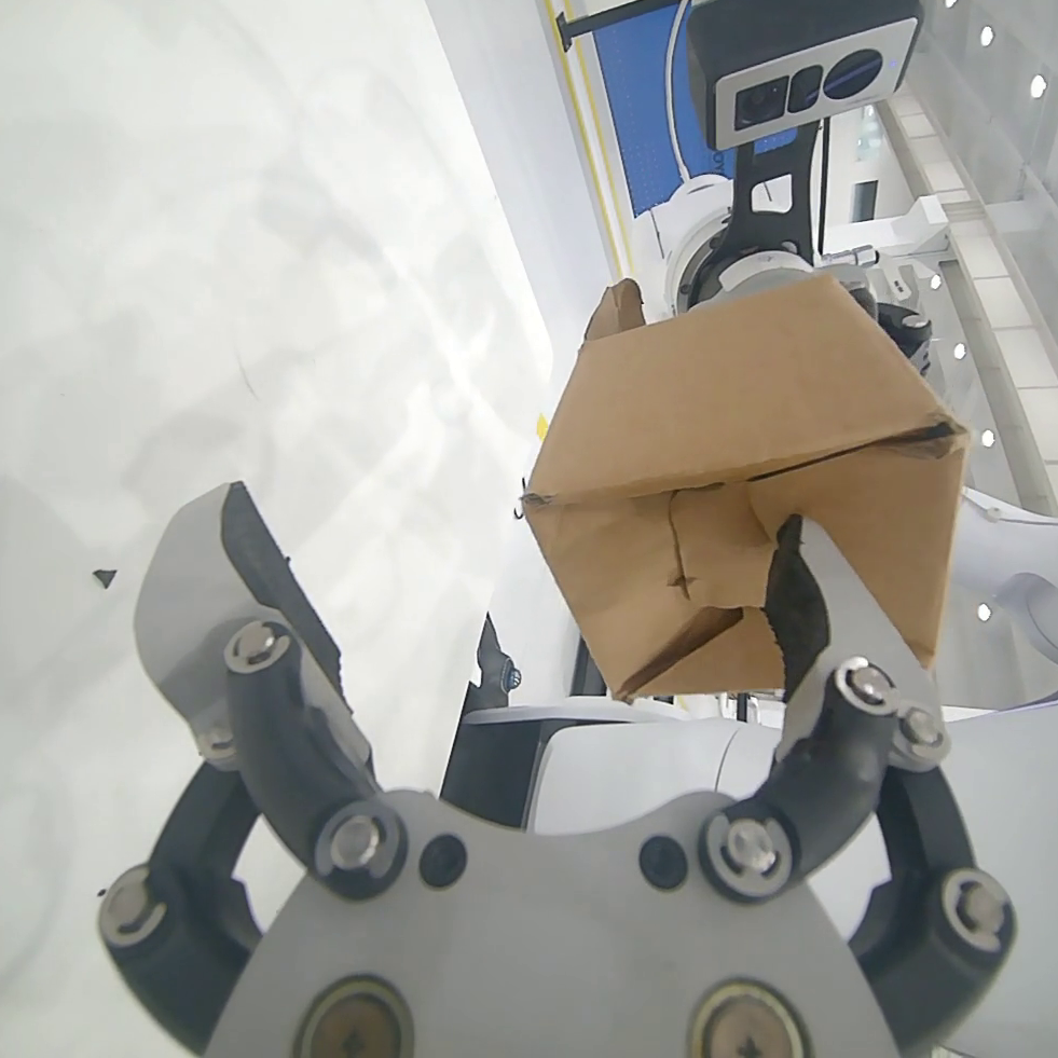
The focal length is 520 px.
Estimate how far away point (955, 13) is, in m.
4.86
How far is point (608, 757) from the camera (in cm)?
52.7
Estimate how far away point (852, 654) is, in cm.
8.4
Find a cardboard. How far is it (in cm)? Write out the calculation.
Pixel: (703, 427)
Edges: (526, 491), (963, 479)
Size in pixels = √((963 - 526)² + (491 - 479)²) = 437 px
Physical size ≈ 8.5 cm
Depth = focal length × physical size / size in pixels = 520 × 8.5 / 437 = 10.1 cm
